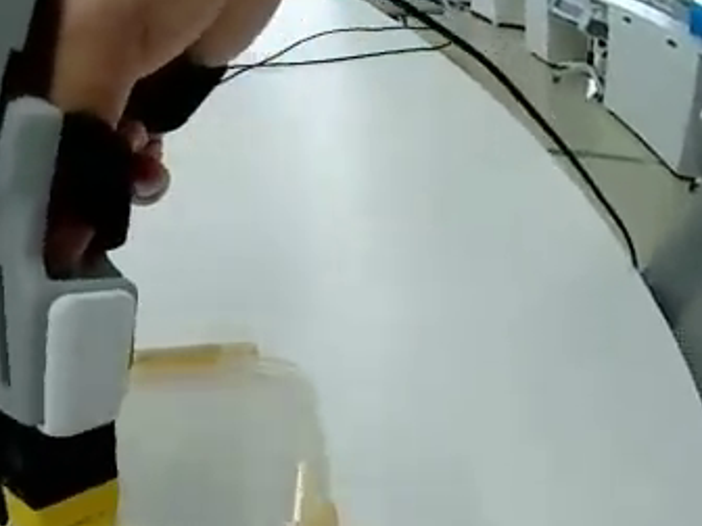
Input: the camera and point (329, 364) more than 44 centimetres apart?
(1) Yes
(2) No
Output: 2
Input: Now determine: point (563, 487) or point (222, 424), which is farther from the camera?
(1) point (563, 487)
(2) point (222, 424)
Output: 2
Input: Which is farther out, point (481, 439) or point (527, 341)?
(1) point (481, 439)
(2) point (527, 341)
Output: 2
Input: Depth of point (500, 128) from the viewer?
(1) 16 centimetres
(2) 27 centimetres
(3) 44 centimetres
(4) 73 centimetres
Output: 3
